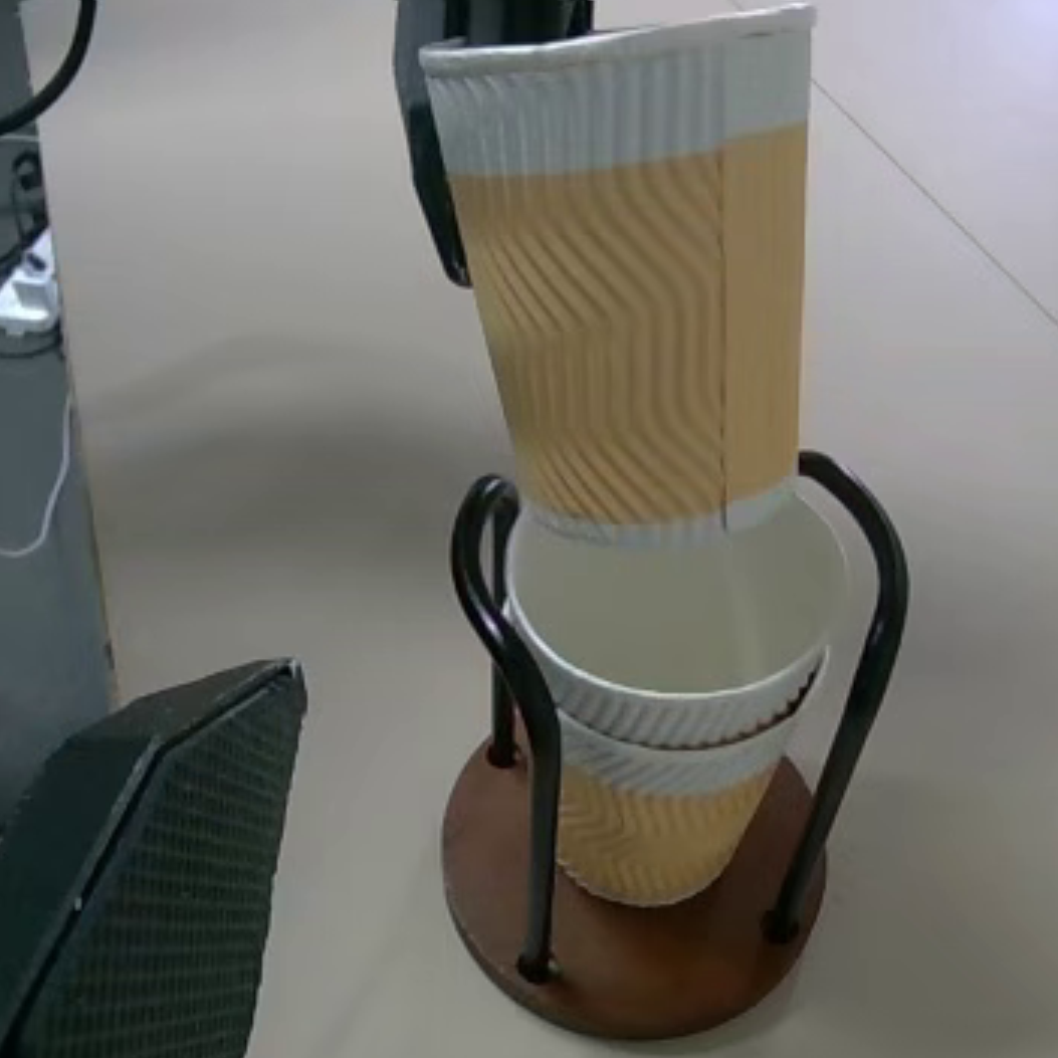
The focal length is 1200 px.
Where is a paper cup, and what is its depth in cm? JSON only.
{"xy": [628, 164], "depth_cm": 17.4}
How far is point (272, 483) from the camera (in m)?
0.406
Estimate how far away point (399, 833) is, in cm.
32.1
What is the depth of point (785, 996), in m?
0.300
